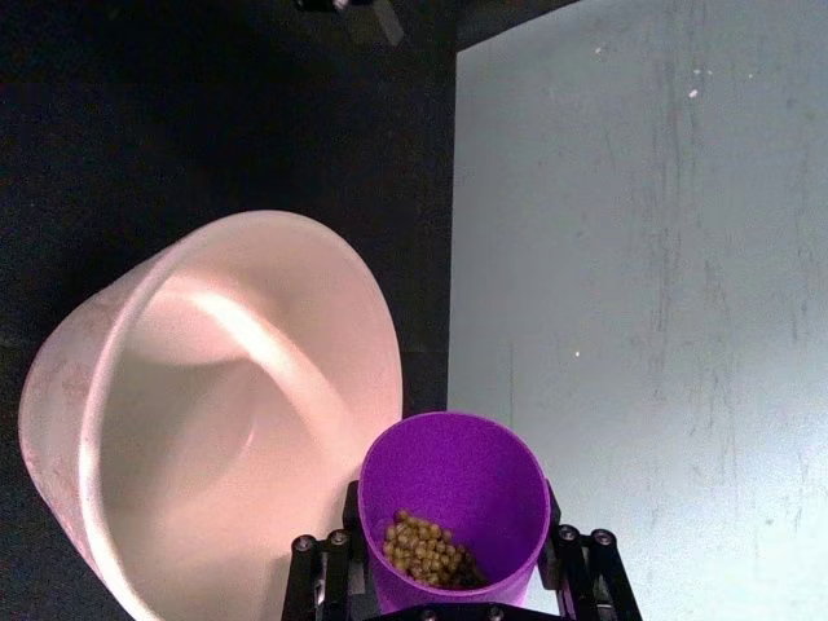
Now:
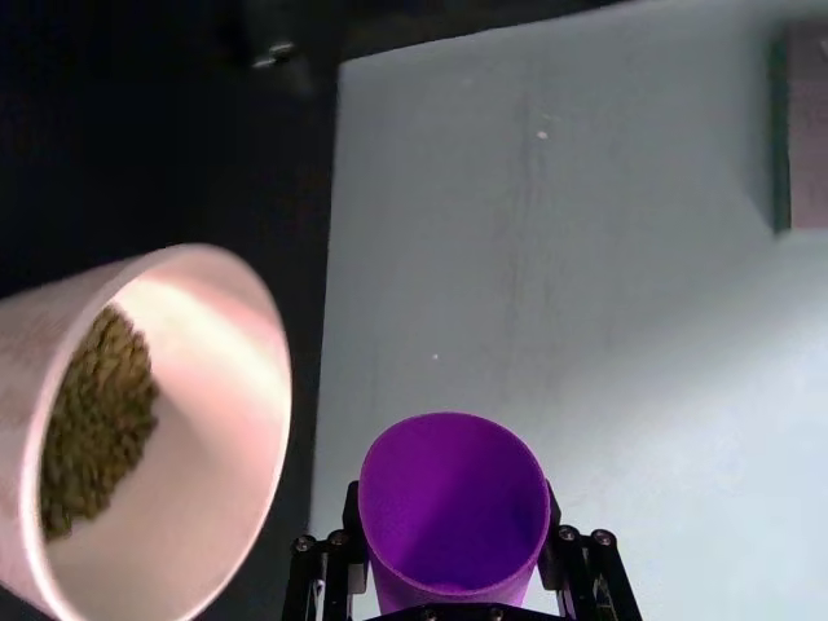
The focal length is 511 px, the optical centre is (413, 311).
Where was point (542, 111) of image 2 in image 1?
[691, 67]
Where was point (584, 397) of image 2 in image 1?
[763, 397]
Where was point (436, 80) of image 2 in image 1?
[563, 53]
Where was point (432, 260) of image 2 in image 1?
[568, 248]
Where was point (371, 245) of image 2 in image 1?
[500, 237]
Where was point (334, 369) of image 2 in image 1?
[467, 368]
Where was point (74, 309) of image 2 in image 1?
[139, 278]
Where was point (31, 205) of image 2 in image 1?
[139, 194]
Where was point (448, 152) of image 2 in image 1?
[580, 128]
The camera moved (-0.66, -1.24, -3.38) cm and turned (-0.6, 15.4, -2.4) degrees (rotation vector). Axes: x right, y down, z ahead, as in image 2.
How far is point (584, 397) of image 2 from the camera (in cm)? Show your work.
Match in image 1: (763, 397)
Lens distortion: small
Without the rotation = (763, 397) rotated by (0.6, -15.4, 2.4) degrees = (586, 391)
Parallax in y = 391 - 397 = -6 px, too small to triangulate
Depth ≈ 68.6 cm
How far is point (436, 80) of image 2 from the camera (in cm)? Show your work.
Match in image 1: (563, 53)
Lens distortion: small
Without the rotation = (563, 53) rotated by (0.6, -15.4, 2.4) degrees = (432, 61)
Parallax in y = 61 - 80 = -19 px
Pixels from centre = 61 - 311 = -250 px
Depth = (focal length * move down - pixels from centre * move ahead) / parallax = (511 * (-1.24) - (-250) * (-3.38)) / (-19) = (-633.64 - 845) / (-19) = -1478.64 / (-19) = 77.8 cm
